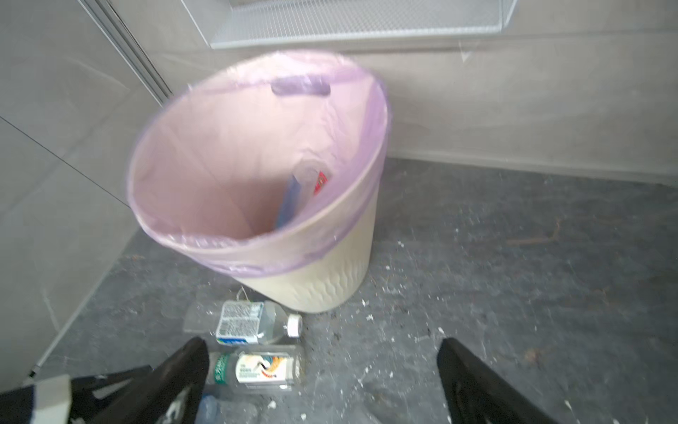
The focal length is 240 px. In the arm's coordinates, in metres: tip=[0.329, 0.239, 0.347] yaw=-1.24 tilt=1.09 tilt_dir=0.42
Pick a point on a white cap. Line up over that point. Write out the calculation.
White cap: at (295, 318)
Spot straight below the gripper: (359, 377)
Gap right in the image ≈ -0.094 m
Gap up in the image ≈ 0.075 m
Image right, in the arm's axes = (cos(yaw), sin(yaw)) = (cos(-1.24), sin(-1.24)) = (0.325, -0.946)
Image up, in the arm's axes = (-sin(yaw), cos(yaw)) = (0.946, 0.325)
Move = gap right × image right + gap up × image up = -0.094 × (0.325, -0.946) + 0.075 × (0.946, 0.325) = (0.040, 0.113) m
New position = tip + move = (0.329, 0.239) + (0.040, 0.113) = (0.369, 0.352) m
Distance to move = √(0.040² + 0.113²) = 0.120 m
Lined up to begin with (within 0.02 m)? 0.120 ≥ 0.02, so no
